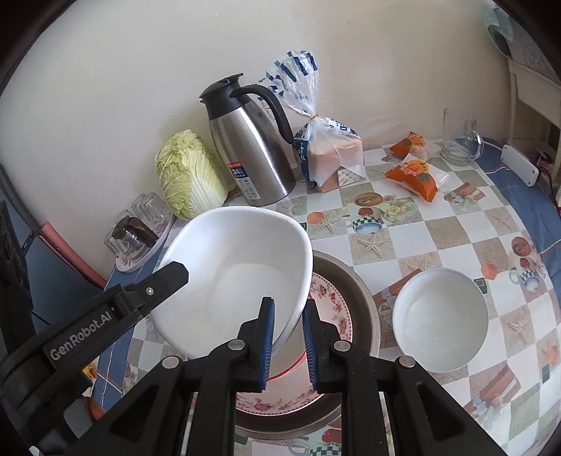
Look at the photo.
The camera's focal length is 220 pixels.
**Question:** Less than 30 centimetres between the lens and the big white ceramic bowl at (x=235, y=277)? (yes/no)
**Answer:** Yes.

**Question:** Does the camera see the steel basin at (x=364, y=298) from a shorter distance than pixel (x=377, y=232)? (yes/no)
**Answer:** Yes.

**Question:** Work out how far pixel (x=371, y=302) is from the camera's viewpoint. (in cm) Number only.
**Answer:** 20.5

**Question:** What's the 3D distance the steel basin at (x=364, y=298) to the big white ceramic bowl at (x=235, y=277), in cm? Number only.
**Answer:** 13.3

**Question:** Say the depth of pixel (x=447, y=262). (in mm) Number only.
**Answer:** 245

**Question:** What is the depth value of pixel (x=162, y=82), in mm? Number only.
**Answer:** 350

